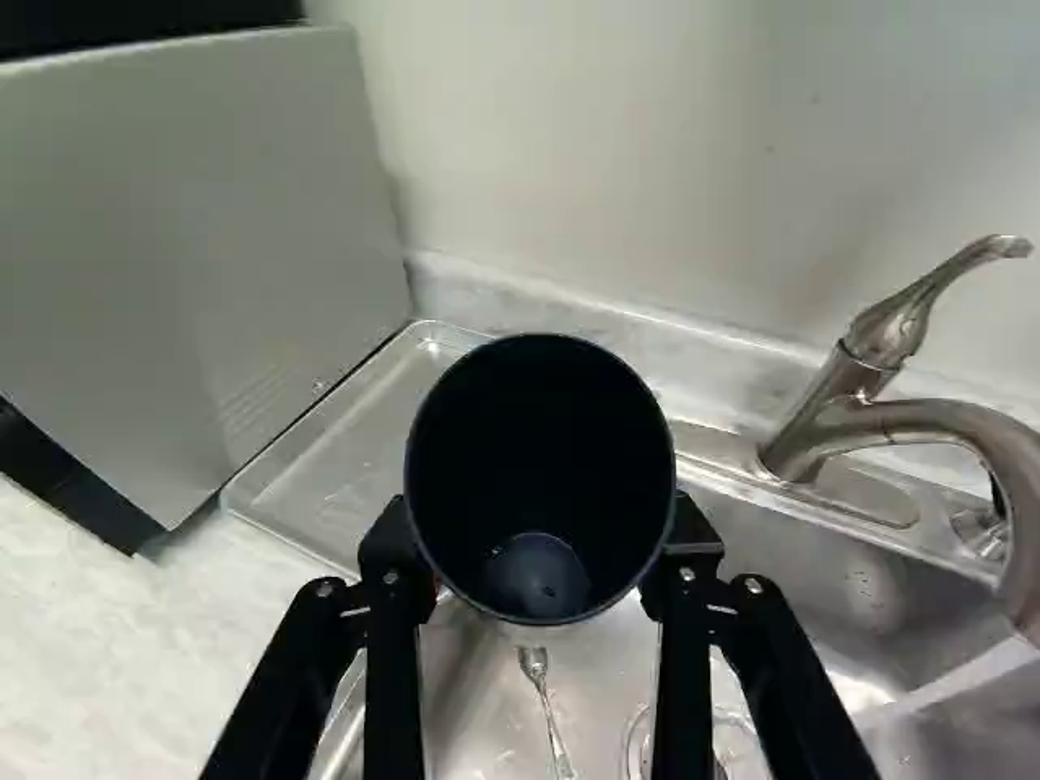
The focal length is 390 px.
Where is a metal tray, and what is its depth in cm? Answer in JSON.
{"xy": [319, 486], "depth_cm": 37.4}
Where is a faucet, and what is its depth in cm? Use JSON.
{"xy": [839, 418], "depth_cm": 31.1}
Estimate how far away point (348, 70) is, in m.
0.329
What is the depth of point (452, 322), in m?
0.542
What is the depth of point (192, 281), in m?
0.269
